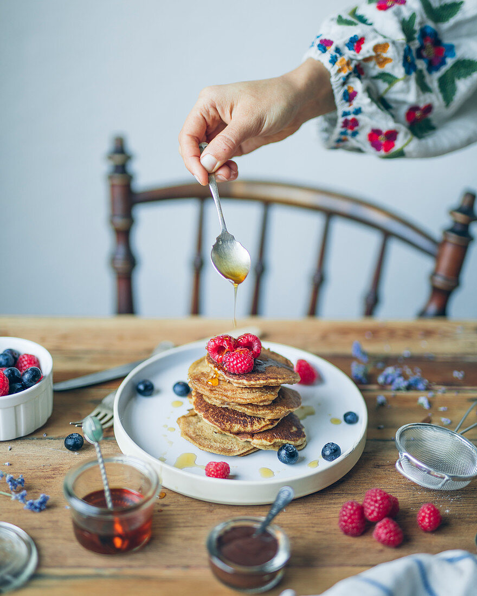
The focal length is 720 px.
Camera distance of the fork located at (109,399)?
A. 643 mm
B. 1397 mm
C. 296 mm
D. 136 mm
A. 643 mm
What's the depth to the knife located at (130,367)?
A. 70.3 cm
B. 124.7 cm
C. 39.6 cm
A. 70.3 cm
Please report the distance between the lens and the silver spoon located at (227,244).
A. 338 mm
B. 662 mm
B. 662 mm
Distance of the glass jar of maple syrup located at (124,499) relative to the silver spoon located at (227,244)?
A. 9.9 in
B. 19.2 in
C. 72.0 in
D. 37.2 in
A. 9.9 in
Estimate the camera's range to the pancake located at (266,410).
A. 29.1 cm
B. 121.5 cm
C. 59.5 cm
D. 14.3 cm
C. 59.5 cm
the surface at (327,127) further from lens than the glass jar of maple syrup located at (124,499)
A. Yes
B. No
A. Yes
